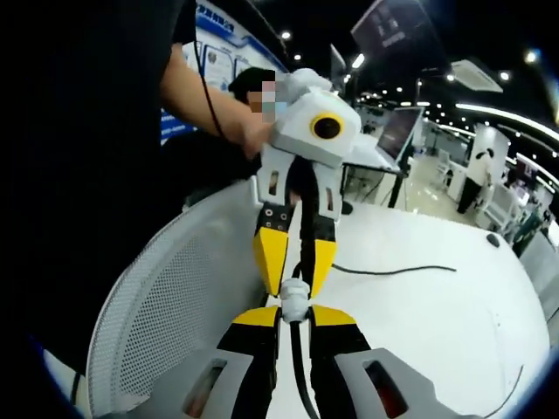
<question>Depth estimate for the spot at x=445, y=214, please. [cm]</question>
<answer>236.0 centimeters</answer>
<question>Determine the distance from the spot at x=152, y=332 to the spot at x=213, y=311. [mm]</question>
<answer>106 millimeters</answer>
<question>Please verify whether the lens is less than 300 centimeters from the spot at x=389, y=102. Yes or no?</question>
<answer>No</answer>
